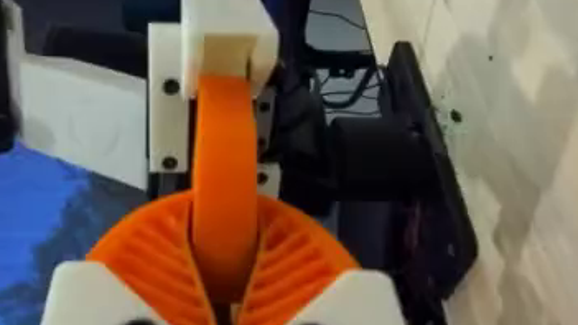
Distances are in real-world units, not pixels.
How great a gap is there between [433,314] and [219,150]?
31.1 centimetres

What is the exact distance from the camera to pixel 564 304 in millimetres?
298

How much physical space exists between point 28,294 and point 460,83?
230.8 cm

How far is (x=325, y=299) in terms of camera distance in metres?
0.15

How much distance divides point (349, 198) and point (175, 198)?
0.27 meters

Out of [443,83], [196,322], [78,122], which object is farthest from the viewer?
[443,83]

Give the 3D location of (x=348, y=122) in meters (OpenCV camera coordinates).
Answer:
(0.041, -0.028, 0.438)

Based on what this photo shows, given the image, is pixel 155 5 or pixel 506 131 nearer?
pixel 506 131

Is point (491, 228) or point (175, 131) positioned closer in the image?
point (175, 131)

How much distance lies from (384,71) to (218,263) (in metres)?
0.38

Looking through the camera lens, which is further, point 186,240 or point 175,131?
point 175,131

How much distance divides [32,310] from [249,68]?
2377 mm

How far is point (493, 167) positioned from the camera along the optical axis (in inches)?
14.38

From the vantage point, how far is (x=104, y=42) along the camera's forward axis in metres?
0.36

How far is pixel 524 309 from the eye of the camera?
1.084 feet

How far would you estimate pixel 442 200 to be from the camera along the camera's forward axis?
0.41 meters

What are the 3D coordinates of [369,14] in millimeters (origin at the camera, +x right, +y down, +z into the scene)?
(77, -146, 611)

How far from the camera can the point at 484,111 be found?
37.4 cm

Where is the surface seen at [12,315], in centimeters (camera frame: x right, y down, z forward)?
(-109.3, 60.8, 226.0)

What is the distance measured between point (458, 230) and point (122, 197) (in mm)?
2389

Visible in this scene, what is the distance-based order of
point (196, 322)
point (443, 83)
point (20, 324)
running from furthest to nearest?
point (20, 324)
point (443, 83)
point (196, 322)

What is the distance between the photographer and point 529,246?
12.89 inches

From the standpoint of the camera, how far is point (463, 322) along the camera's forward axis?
1.313 ft
